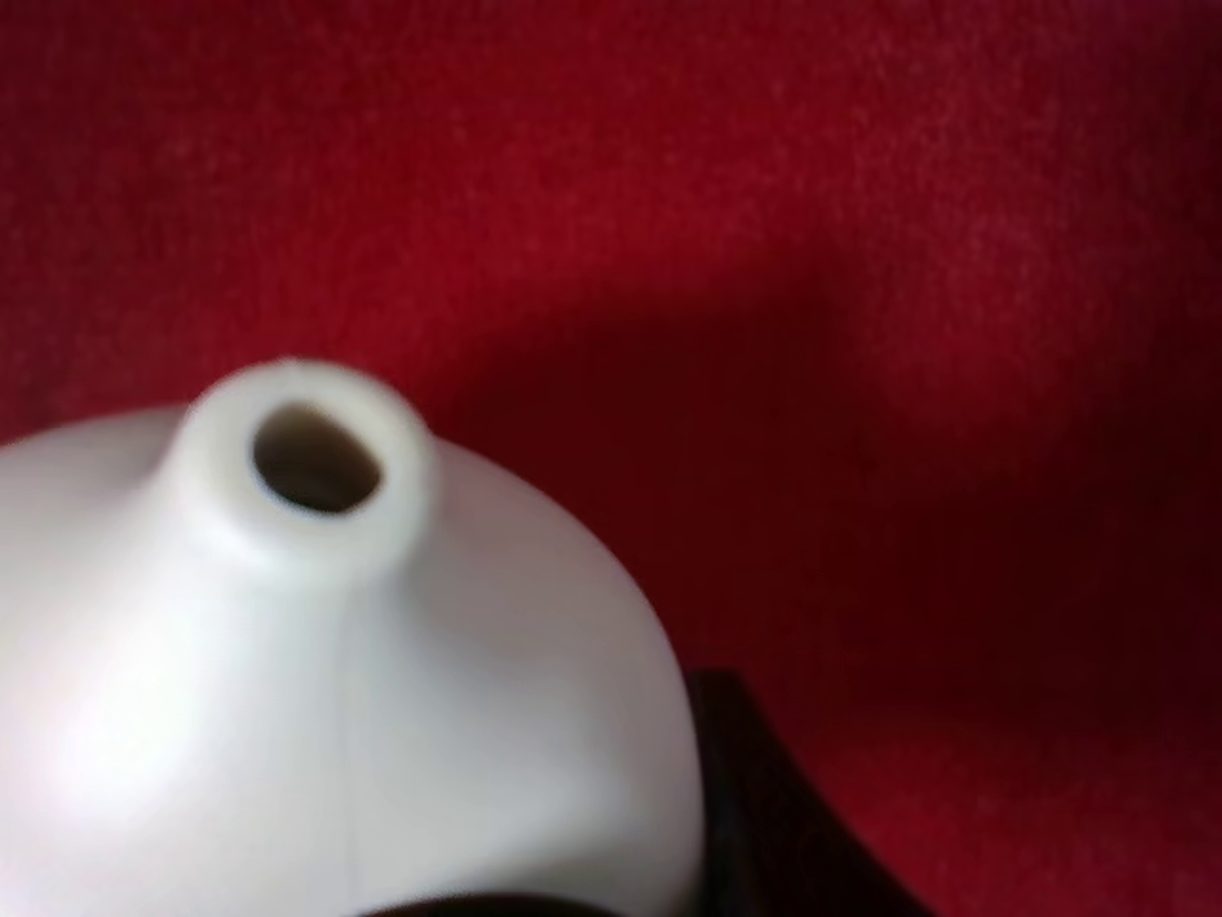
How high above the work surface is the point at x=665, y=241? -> 0.00 metres
